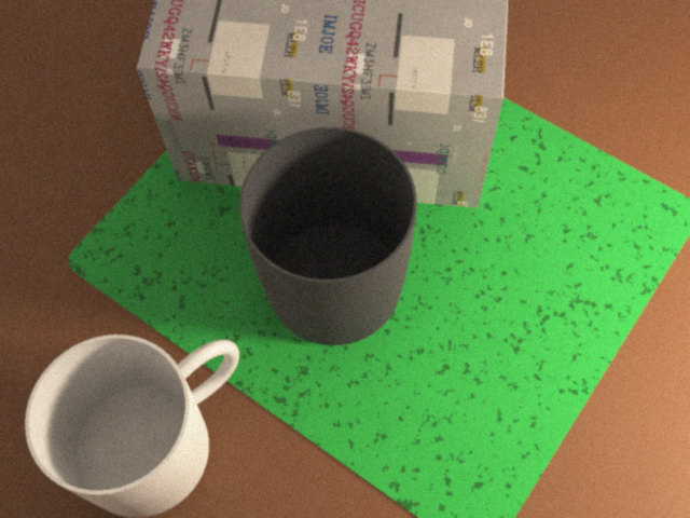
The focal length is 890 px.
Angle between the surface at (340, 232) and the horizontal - 0°
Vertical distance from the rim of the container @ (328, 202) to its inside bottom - 4.8 inches
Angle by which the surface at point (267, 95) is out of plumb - 0°
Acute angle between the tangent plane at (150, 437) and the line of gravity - 90°
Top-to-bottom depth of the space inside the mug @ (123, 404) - 3.5 inches
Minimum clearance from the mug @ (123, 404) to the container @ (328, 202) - 1.6 inches
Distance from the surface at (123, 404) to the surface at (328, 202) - 8.3 inches
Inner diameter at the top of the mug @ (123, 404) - 3.7 inches
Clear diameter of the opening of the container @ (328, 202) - 4.3 inches
